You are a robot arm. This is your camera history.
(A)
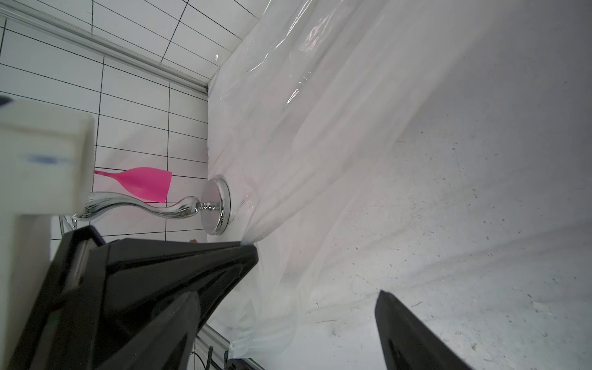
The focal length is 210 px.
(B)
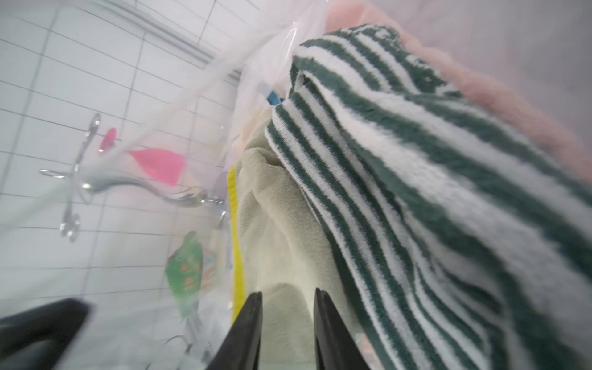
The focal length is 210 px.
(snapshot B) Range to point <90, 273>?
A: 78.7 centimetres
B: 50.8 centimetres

B

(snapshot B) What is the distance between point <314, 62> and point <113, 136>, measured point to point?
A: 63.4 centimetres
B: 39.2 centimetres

A

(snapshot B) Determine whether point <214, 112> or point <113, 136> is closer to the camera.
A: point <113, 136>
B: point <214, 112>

A

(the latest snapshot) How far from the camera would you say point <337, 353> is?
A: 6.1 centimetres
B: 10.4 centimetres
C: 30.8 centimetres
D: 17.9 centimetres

A

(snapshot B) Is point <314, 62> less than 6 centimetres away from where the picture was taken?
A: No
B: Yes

A

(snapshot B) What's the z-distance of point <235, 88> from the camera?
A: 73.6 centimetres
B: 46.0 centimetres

A

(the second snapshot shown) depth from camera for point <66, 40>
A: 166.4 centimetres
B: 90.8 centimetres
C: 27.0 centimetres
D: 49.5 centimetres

D

